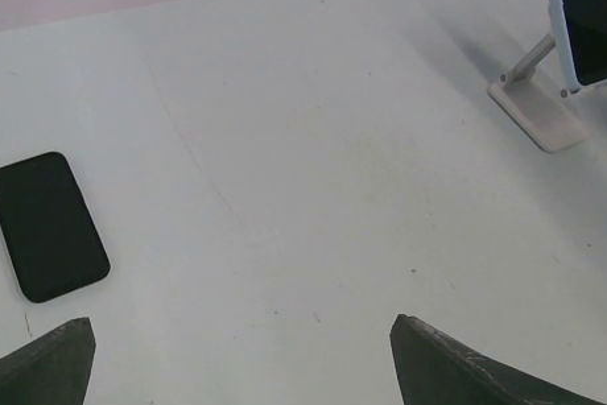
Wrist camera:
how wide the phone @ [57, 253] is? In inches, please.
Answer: Maybe 2.9 in.
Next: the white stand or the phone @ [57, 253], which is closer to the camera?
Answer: I'd say the phone.
